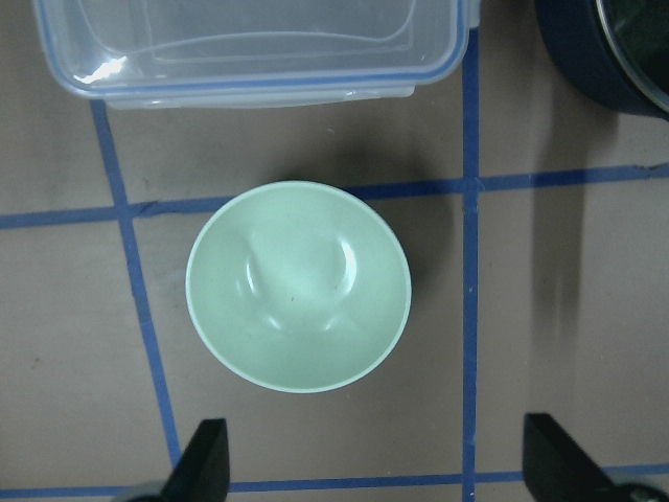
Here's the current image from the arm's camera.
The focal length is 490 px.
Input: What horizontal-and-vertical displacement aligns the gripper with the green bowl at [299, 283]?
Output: 1.5 inches left; 0.6 inches up
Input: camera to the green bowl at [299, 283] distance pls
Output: About 13.5 inches
